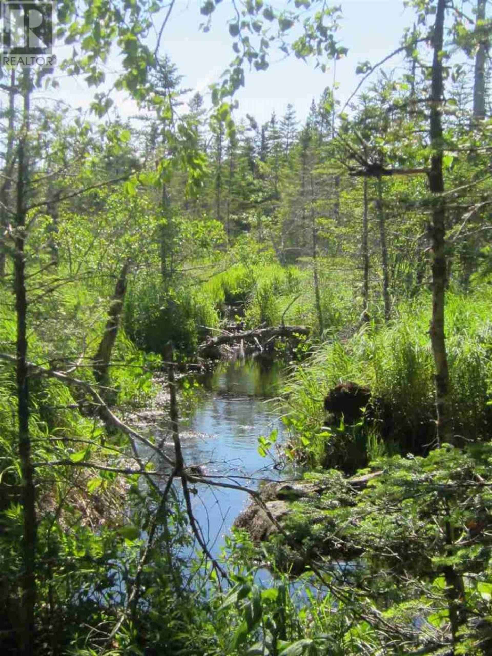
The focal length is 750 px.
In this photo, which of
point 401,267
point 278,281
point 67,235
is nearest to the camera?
point 67,235

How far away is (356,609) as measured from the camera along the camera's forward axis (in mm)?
2945

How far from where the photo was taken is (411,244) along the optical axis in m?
9.02

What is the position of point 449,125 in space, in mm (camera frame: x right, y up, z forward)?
(911, 906, 3350)

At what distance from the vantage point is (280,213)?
103 feet

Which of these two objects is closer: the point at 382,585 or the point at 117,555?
the point at 382,585

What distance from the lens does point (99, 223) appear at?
17.7 feet

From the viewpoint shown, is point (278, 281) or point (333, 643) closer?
point (333, 643)

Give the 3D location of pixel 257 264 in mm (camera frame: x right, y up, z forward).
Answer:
(319, 1820, 21344)

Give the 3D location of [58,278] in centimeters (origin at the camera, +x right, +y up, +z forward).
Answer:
(-79, 21, 313)

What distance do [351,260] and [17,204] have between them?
35.1 feet

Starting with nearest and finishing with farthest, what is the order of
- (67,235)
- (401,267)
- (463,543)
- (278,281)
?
(463,543) < (67,235) < (401,267) < (278,281)

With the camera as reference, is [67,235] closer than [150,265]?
Yes

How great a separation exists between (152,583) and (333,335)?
20.9 ft

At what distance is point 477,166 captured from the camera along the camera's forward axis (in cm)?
302

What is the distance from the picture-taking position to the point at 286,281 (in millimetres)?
19188

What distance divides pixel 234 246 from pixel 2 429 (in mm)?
19246

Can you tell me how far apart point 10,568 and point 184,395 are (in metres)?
4.78

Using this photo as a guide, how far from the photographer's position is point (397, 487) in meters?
2.71

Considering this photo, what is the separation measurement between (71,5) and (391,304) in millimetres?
7660

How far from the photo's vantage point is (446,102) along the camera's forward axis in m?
3.20

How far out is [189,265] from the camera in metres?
17.7

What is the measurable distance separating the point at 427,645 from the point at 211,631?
88 cm
